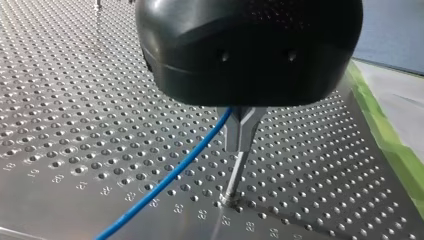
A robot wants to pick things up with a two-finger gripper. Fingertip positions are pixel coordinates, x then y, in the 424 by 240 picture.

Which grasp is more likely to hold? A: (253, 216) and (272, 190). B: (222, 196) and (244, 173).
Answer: B

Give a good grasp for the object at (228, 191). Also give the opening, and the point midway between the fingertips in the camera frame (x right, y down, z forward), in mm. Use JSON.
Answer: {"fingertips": [[214, 180], [252, 188]], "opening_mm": 33, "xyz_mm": [16, 46, 256]}

